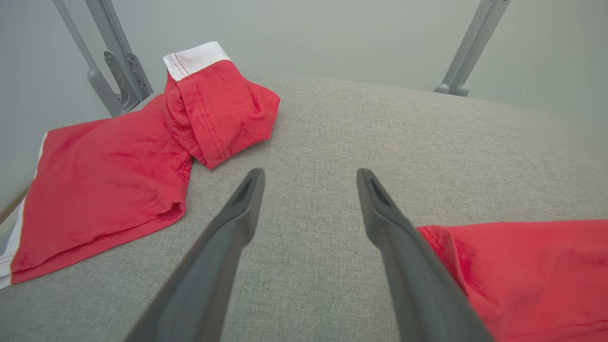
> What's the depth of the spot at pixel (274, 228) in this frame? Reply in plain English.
About 196mm.
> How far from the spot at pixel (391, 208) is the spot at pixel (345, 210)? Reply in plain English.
131mm or so.
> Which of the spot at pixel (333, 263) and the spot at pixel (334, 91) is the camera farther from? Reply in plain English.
The spot at pixel (334, 91), it's more distant.
